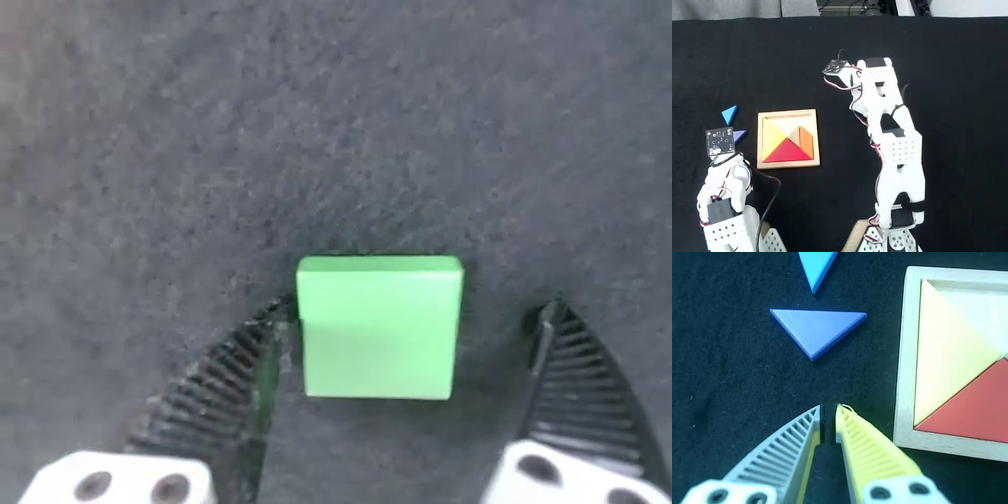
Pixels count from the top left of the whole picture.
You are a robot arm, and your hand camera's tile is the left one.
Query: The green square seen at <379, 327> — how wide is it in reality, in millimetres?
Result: 39 mm wide.
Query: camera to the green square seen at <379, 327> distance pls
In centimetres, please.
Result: I'd say 12.1 cm.
